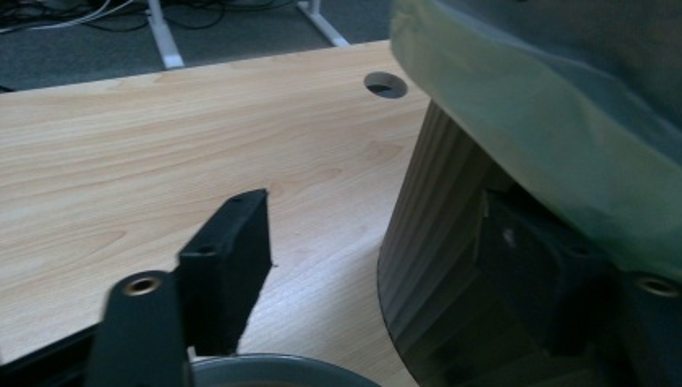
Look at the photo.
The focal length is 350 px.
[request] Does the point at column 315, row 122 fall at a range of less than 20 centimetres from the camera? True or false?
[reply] false
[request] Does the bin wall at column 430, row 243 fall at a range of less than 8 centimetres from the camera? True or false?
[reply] false
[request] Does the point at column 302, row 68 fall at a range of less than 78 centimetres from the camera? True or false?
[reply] true
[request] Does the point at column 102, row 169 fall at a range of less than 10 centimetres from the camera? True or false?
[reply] false
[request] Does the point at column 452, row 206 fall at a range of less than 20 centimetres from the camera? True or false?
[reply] true
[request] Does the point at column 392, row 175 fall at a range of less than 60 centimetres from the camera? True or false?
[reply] true
